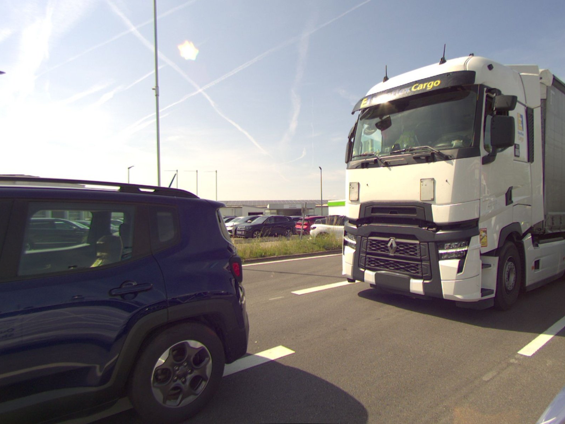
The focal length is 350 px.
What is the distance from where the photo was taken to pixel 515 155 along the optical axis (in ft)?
16.8

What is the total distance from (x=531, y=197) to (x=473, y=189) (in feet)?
6.37

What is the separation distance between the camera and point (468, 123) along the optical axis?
516 centimetres

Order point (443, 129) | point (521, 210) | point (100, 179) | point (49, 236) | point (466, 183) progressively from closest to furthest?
point (49, 236) → point (100, 179) → point (466, 183) → point (521, 210) → point (443, 129)

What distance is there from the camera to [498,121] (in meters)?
4.58

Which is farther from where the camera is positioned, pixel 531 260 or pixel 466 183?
pixel 531 260

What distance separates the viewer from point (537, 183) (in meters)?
5.84

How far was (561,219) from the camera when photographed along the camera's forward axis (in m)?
6.61

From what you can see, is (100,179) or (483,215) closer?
(100,179)

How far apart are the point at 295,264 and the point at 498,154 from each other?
5.82 meters

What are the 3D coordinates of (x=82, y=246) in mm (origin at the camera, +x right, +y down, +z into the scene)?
(-1297, 213, 2348)

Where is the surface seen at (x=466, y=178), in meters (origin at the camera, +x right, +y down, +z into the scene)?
(2.47, -0.44, 4.58)

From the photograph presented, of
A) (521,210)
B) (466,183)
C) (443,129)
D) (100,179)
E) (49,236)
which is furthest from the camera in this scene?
(443,129)

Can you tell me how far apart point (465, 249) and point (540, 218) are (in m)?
2.50

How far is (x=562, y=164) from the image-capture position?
662 cm

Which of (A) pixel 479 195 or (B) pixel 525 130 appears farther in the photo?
(B) pixel 525 130

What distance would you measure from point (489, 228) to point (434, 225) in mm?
712

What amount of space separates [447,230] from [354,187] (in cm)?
175

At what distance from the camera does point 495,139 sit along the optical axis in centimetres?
460

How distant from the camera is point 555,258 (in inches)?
249

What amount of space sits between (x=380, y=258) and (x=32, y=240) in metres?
4.66

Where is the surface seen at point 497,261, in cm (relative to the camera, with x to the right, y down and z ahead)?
(307, 68, 486)

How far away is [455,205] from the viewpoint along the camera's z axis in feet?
15.2
